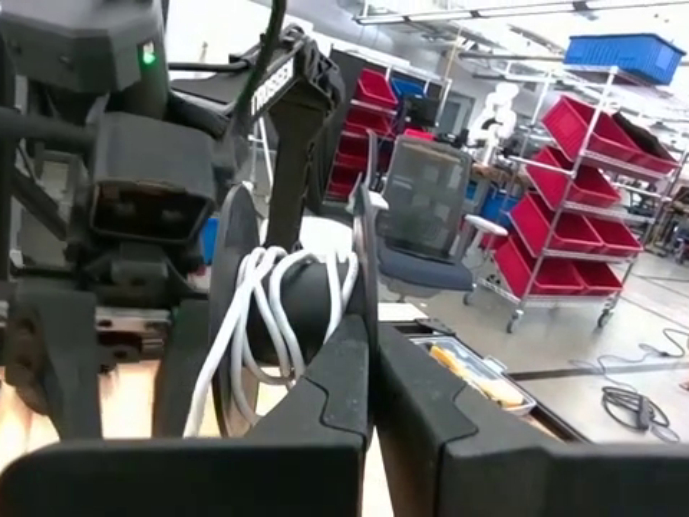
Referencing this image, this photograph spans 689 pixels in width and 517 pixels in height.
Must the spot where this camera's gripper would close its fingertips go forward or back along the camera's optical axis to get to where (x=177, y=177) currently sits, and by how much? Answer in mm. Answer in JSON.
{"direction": "forward", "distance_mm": 74}

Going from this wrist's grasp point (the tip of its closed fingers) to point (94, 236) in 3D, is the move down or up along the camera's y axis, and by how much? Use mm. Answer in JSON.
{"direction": "up", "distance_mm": 29}

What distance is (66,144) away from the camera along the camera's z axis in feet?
0.683

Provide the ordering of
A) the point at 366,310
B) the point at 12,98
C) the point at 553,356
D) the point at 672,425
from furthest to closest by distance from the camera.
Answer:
the point at 553,356 → the point at 672,425 → the point at 12,98 → the point at 366,310

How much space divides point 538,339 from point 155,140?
3404 millimetres

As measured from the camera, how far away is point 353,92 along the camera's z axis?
4.812m

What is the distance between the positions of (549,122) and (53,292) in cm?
350.2

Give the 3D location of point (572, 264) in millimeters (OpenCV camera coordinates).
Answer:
(1661, 47, 3462)

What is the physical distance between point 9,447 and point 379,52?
576.8 cm

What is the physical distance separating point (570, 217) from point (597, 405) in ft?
4.384

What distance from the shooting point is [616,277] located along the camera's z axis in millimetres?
3707

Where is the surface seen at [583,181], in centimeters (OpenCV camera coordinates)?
(158.9, -51.2, 315.5)

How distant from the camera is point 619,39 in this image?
2.843 meters

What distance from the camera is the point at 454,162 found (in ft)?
9.319

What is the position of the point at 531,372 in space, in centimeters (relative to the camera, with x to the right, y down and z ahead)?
(108.0, 66.0, 272.2)

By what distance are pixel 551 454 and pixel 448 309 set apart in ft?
11.035

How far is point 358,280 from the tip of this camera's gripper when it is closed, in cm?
1.6

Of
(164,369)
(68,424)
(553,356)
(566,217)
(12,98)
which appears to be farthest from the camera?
(566,217)

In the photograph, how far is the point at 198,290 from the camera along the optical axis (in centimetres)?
21.7

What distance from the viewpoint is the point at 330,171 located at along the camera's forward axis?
479.0cm

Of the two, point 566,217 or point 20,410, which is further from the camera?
point 566,217

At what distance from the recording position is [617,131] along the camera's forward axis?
10.399 feet

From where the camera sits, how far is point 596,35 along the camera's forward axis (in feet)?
9.817

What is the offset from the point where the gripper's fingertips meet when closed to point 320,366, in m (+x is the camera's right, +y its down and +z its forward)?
(-0.010, -0.001, -0.031)

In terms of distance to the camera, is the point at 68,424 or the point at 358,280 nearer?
the point at 358,280

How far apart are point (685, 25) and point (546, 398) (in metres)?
3.568

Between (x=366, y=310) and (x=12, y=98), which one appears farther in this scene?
(x=12, y=98)
